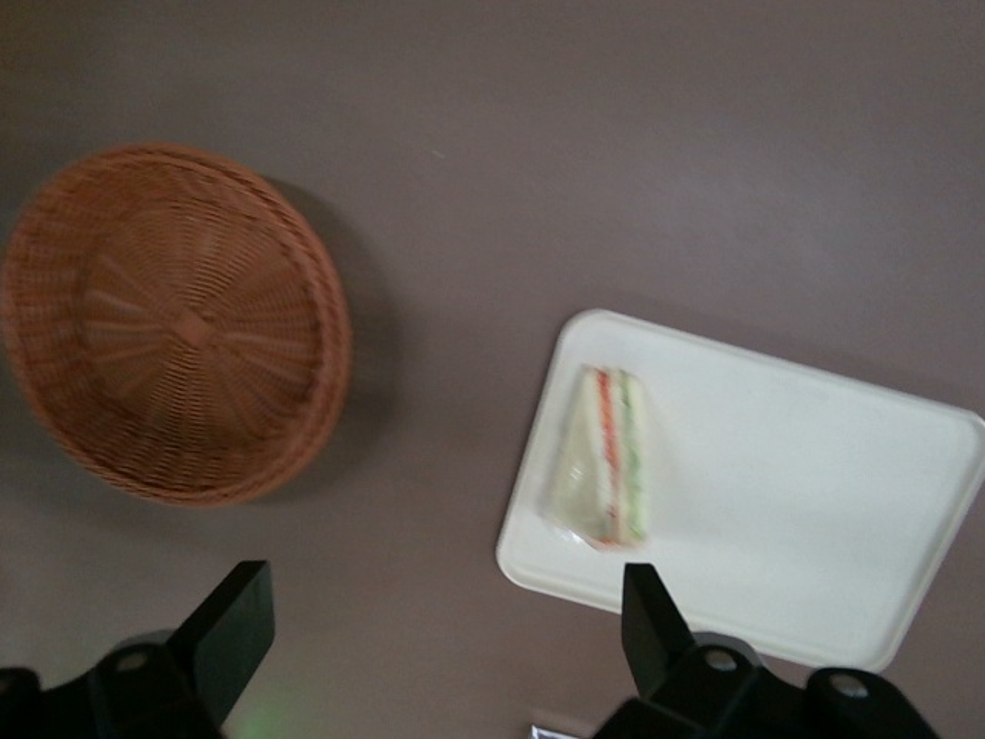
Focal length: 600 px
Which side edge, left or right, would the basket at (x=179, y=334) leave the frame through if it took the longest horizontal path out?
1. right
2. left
1.

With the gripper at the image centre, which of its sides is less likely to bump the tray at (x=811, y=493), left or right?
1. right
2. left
2.

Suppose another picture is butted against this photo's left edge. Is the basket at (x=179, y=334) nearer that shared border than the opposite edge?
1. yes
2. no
1.

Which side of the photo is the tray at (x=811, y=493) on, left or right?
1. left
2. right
2.

